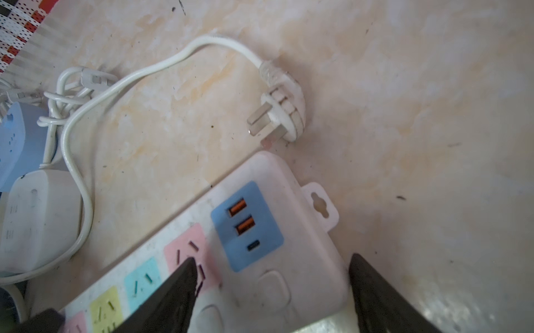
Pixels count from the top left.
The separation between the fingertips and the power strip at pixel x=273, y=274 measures 0.6 cm.
